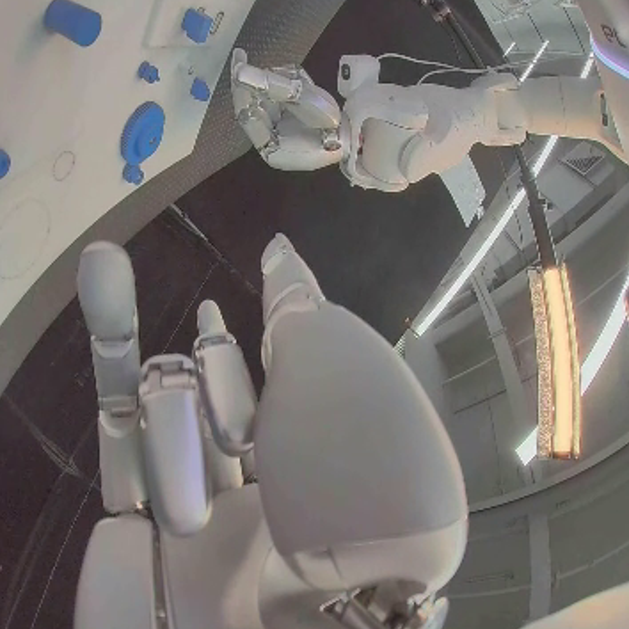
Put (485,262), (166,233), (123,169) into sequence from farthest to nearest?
(485,262) > (166,233) > (123,169)

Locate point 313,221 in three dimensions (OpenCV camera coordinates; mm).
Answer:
(1, -334, 1048)

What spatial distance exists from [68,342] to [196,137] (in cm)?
63.9

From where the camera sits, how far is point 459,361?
2.755 m

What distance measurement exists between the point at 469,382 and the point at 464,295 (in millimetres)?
863

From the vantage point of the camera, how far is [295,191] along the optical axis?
98.9 cm

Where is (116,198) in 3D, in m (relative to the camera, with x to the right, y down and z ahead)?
(-0.245, -0.127, 0.225)

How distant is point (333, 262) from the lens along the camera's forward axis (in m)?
1.122

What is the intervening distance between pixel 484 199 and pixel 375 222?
2.185 feet

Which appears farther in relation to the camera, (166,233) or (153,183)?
(166,233)

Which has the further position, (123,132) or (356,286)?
(356,286)

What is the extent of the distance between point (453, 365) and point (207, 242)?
3.031m

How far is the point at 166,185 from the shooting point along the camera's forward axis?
34.9cm

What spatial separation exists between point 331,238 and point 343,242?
0.059 m

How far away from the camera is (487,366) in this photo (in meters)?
2.366

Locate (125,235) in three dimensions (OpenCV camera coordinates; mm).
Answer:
(-301, -111, 304)

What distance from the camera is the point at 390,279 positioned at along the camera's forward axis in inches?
46.45

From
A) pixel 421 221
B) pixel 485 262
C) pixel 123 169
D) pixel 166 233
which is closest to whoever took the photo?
pixel 123 169

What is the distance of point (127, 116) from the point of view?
164mm

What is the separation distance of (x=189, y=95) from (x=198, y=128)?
90 mm

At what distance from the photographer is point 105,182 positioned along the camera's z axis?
0.188 meters

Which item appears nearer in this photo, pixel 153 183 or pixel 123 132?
pixel 123 132

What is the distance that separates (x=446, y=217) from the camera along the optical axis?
110.0 cm
